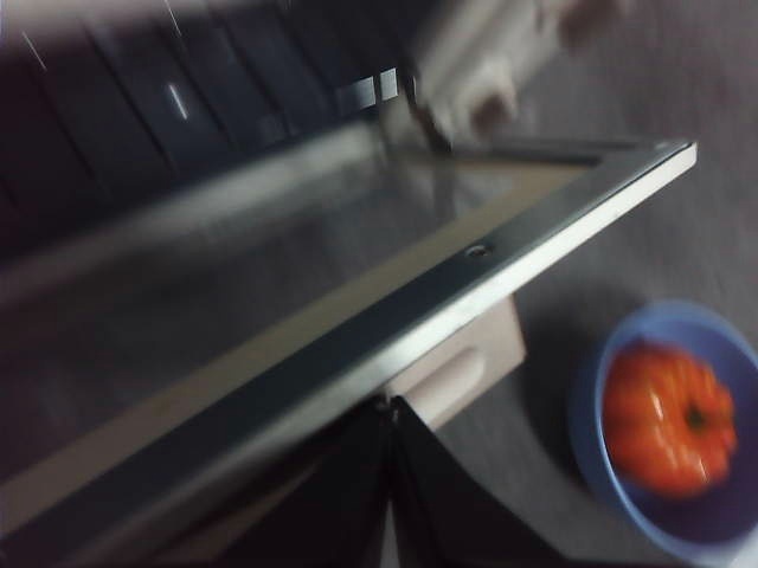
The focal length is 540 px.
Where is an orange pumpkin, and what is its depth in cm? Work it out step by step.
Position in the image: (667, 407)
Edge pixels: (669, 346), (669, 496)
Size in pixels = 496 - 346 = 150 px
Real size ≈ 8.2 cm
Depth = focal length · real size / size in pixels = 540 · 8.2 / 150 = 29.5 cm
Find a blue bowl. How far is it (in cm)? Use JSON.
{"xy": [704, 529], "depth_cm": 29.7}
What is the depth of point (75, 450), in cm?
11.6
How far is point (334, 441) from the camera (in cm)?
11.1
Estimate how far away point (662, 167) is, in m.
0.149
